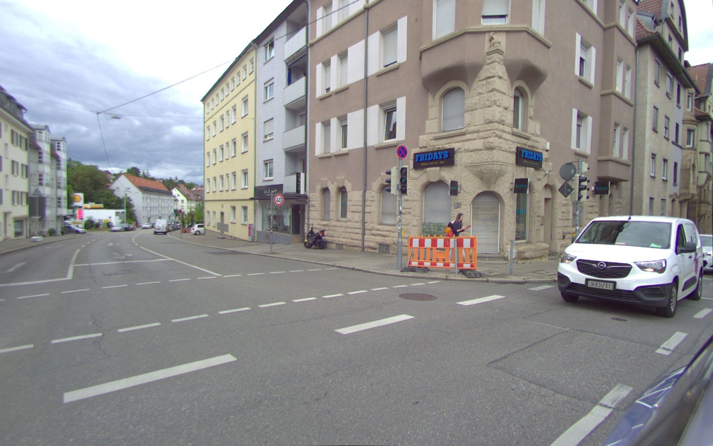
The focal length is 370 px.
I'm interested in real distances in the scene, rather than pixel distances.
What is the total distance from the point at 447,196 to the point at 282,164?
44.3ft

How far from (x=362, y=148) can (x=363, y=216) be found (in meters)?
3.16

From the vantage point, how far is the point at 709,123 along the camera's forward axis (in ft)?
129

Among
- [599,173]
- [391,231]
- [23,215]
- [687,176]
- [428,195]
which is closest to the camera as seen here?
[428,195]

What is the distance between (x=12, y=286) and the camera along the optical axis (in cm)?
936

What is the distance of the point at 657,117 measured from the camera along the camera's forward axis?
85.3 feet

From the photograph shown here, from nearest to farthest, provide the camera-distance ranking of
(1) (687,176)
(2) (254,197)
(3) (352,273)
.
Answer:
(3) (352,273), (2) (254,197), (1) (687,176)

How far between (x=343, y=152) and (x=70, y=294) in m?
13.2

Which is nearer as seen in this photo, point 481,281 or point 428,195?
point 481,281

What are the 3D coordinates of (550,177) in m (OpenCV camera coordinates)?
(8.10, -1.64, 15.04)

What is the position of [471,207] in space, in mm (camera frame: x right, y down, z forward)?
(4302, -376, 13203)

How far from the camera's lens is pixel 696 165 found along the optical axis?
32.7 metres

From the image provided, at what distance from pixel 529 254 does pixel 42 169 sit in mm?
56432

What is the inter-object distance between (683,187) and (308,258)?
120 ft

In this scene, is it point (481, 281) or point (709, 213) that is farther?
point (709, 213)

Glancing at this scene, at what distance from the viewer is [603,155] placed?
1878 centimetres

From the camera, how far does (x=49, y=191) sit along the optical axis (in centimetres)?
4857

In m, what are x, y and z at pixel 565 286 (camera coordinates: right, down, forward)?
(4.16, 1.28, 7.20)

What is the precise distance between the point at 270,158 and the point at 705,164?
4575cm

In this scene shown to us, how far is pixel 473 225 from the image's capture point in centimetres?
1332

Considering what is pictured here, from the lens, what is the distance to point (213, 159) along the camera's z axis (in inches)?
1584

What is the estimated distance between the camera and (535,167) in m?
13.8

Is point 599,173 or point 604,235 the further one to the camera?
point 599,173
